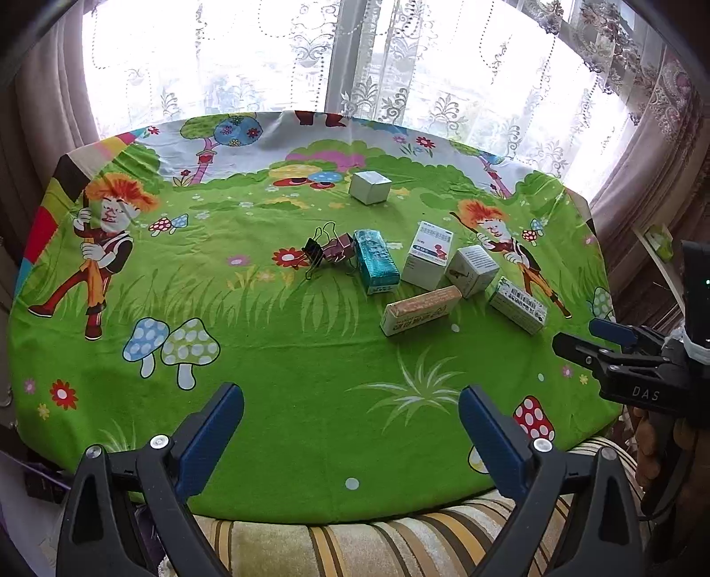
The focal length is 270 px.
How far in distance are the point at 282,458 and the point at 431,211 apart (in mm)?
385

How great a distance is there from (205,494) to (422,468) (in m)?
0.166

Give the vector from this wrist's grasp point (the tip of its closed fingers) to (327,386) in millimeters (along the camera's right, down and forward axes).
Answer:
(-18, 29, 82)

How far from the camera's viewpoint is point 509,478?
61mm

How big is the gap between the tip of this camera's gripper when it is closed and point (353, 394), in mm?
89

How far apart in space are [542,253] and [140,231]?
2.085ft

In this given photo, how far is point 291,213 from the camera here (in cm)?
33.9

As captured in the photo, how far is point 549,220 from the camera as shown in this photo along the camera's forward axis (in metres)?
0.398

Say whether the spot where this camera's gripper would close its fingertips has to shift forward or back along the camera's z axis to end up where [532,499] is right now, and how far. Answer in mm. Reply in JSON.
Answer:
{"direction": "back", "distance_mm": 87}

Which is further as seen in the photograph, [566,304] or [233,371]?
[566,304]

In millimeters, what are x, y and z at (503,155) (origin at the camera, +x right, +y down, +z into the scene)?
(414, -407, 570)

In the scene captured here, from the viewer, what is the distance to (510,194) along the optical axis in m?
0.473

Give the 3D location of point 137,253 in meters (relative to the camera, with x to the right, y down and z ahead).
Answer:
(-0.265, -0.066, 0.262)

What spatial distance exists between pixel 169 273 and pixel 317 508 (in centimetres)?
26.8

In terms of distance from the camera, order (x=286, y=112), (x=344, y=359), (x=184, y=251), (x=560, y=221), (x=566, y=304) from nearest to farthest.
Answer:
(x=344, y=359), (x=184, y=251), (x=566, y=304), (x=560, y=221), (x=286, y=112)

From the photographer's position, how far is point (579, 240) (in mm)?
334

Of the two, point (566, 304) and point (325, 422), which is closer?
point (325, 422)

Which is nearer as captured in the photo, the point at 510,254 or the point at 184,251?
the point at 184,251

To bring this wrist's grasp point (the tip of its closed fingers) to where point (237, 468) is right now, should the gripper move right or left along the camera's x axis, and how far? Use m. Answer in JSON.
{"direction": "left", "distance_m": 0.081}

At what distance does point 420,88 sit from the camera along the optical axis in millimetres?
450

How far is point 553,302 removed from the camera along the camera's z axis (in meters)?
0.320

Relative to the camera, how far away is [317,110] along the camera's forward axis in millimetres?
515

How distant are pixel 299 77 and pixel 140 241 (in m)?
0.483

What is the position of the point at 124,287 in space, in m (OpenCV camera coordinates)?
(-0.255, -0.022, 0.231)

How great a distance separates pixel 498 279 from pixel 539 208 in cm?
25.3

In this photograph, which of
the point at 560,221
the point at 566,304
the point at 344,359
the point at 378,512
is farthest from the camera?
the point at 560,221

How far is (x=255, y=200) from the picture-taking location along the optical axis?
1.142ft
